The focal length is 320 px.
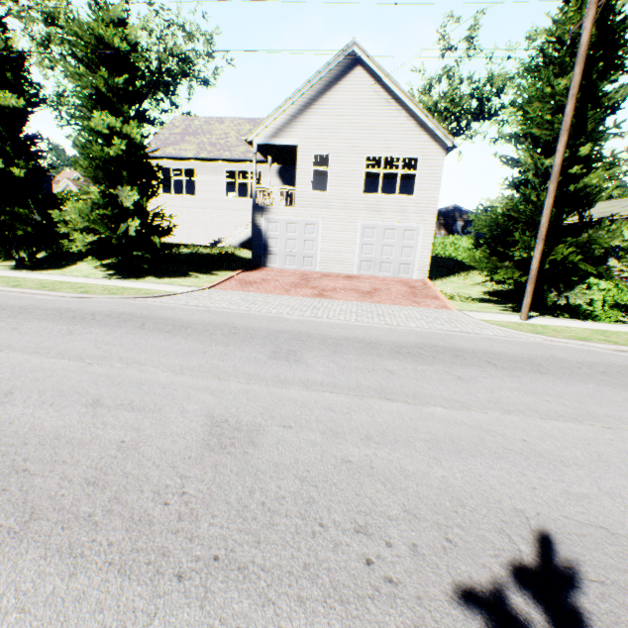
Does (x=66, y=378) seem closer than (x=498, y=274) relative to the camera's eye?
Yes

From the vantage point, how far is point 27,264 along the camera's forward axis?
15.9 m

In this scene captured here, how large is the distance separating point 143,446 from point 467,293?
15.9 m

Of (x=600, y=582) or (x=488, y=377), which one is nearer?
(x=600, y=582)

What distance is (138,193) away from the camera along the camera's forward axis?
525 inches

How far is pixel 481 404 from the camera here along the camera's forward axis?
487 cm

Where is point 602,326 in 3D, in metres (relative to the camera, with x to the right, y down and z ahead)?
(9.71, 0.41, 10.64)

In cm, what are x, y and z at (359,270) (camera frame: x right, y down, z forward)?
(260, -248, 1821)

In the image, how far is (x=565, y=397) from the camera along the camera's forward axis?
529cm

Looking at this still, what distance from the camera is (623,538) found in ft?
8.87

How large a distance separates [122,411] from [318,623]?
334 centimetres

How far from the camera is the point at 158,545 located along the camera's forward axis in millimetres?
2394

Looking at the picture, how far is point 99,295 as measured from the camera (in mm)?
10302

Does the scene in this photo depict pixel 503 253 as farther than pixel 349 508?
Yes

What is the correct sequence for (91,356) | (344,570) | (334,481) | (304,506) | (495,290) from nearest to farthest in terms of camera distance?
(344,570)
(304,506)
(334,481)
(91,356)
(495,290)

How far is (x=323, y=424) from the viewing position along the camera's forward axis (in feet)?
13.4

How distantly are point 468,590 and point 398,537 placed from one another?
0.55 meters

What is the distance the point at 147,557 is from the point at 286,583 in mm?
1037

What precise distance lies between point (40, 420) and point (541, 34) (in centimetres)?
1743

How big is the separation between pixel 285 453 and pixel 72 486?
6.49ft

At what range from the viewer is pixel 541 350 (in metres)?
7.82

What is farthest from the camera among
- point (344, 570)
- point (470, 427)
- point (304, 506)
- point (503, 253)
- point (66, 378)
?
point (503, 253)

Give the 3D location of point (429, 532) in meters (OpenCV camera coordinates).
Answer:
(0.97, 1.83, 2.64)
